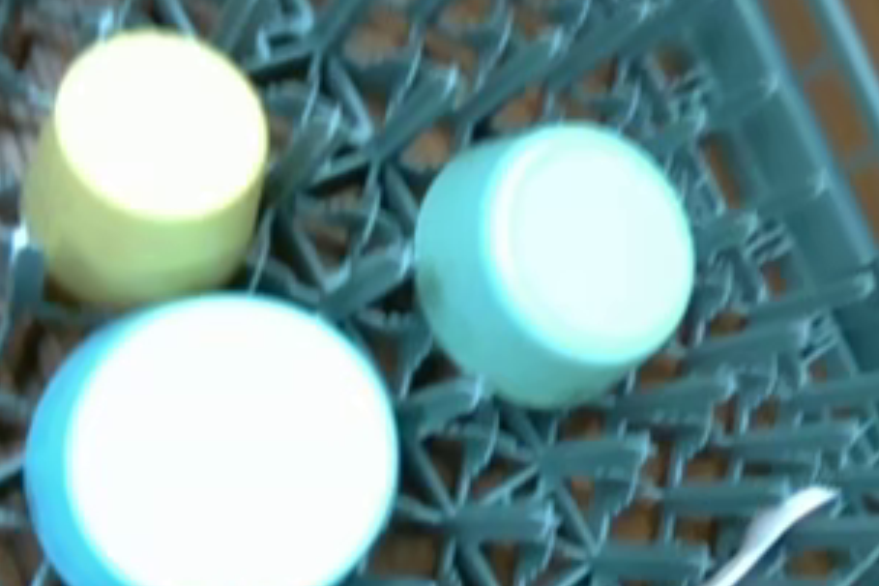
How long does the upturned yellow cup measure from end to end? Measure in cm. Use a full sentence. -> Based on the photo, the length of the upturned yellow cup is estimated at 9.3 cm.
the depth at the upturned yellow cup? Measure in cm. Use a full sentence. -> From the viewpoint of this photo, the upturned yellow cup is 27.7 cm away.
